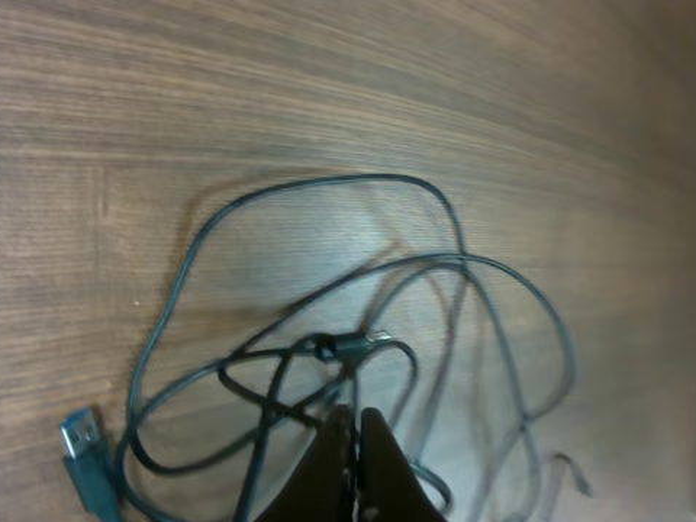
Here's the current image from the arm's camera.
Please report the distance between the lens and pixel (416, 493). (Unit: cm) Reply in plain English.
Depth: 6.0 cm.
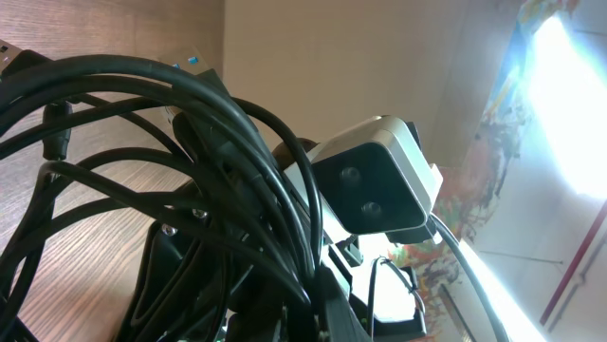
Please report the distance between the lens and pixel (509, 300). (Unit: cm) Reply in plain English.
Depth: 262.4 cm.
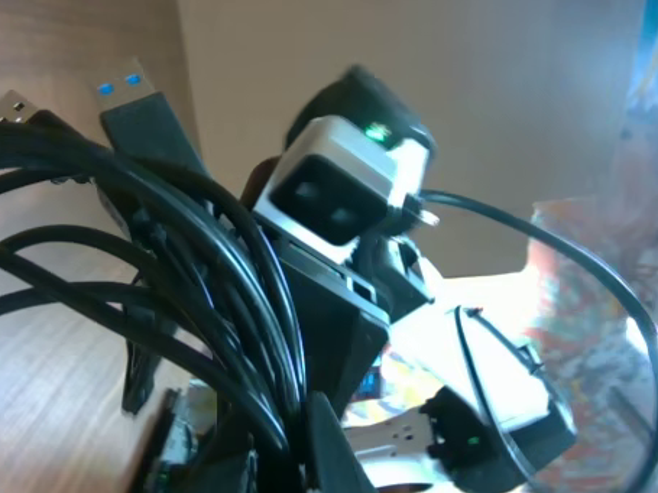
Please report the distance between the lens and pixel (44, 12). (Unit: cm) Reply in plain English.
Depth: 39.6 cm.
